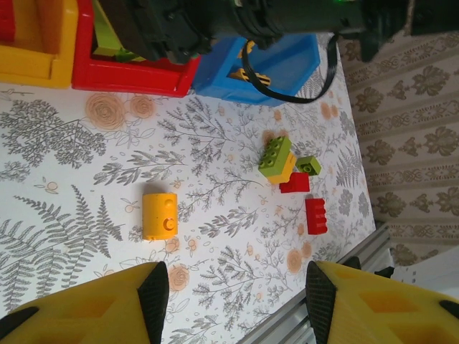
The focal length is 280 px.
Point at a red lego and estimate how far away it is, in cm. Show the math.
Position in the image: (314, 204)
Opposite edges: (314, 199), (318, 234)
Size in pixels = √((318 − 314)² + (234 − 199)²) = 35 px
Actual size ≈ 6.3 cm
Distance = focal length × actual size ÷ size in pixels = 280 × 6.3 ÷ 35 = 50.4 cm
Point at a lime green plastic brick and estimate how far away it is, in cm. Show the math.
Position in the image: (273, 161)
Opposite edges: (267, 176), (283, 137)
Size in pixels = √((283 − 267)² + (176 − 137)²) = 42 px
Actual size ≈ 6.7 cm
Distance = focal length × actual size ÷ size in pixels = 280 × 6.7 ÷ 42 = 44.7 cm
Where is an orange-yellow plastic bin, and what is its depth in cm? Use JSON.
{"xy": [39, 57], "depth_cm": 21.4}
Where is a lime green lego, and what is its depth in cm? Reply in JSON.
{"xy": [308, 165], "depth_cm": 49.1}
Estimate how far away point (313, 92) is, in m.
0.583
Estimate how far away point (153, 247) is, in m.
0.303
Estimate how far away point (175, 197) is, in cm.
30.0
